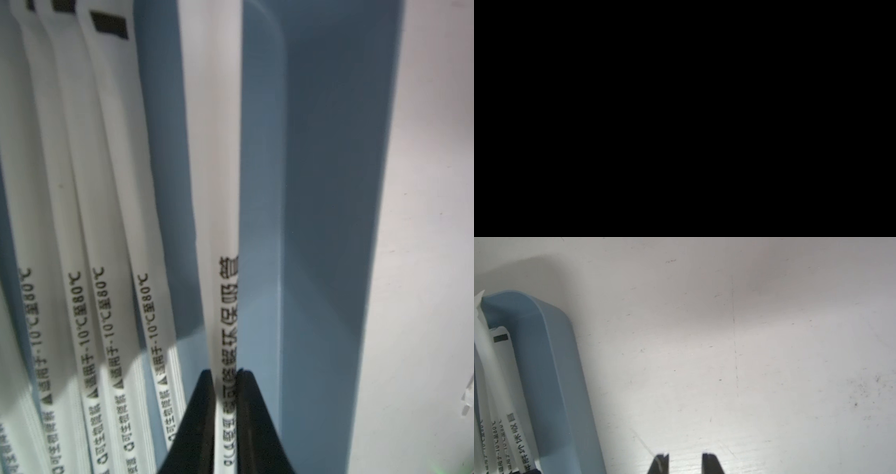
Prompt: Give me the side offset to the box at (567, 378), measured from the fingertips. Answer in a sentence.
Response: I need to move sideways to line up with the box at (567, 378), and the move is 8.3 cm left.

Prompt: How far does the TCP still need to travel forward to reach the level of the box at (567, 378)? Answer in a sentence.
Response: Along the tool axis, the box at (567, 378) sits beyond the tool tip by 8.1 cm.

